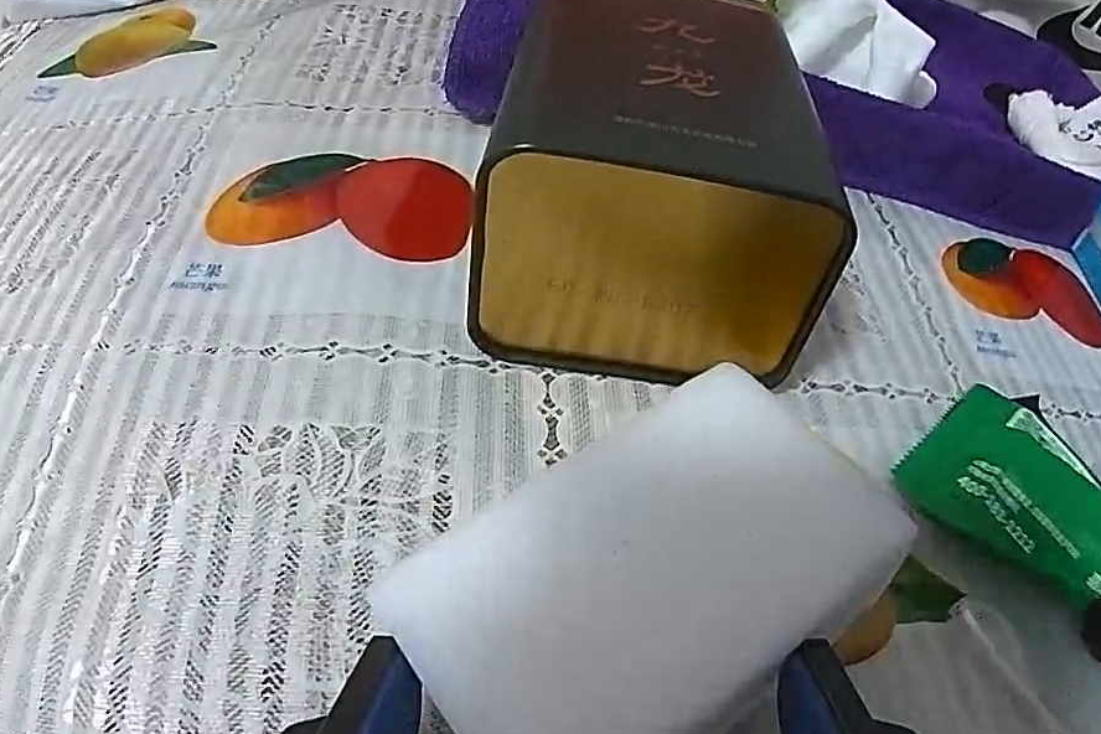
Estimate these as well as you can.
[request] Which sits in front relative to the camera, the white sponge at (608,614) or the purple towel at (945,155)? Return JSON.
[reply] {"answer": "white sponge"}
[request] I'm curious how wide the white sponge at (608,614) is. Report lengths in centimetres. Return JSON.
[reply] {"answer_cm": 4.9}
